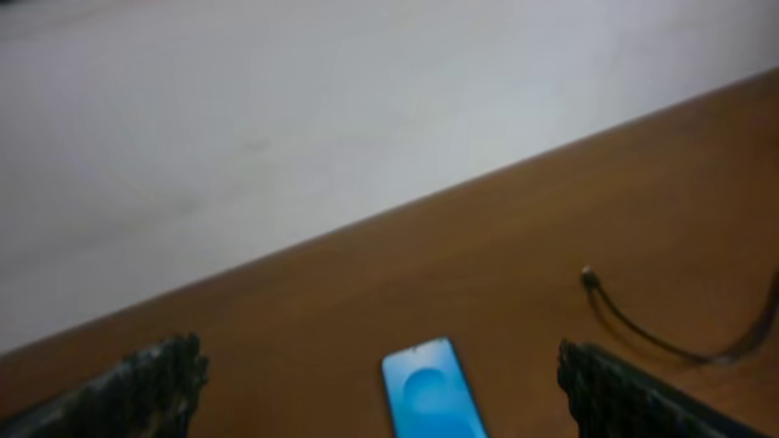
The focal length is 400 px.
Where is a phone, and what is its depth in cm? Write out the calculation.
Pixel: (431, 402)
Opposite edges: (390, 412), (466, 386)
Apparent size = sqrt((466 - 390)^2 + (412 - 386)^2) = 80 px
Actual size: about 7.5 cm
Distance from the camera = focal length * actual size / apparent size = 400 * 7.5 / 80 = 37.5 cm
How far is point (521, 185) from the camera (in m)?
0.601
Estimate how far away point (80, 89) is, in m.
0.444
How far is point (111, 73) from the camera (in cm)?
44.3
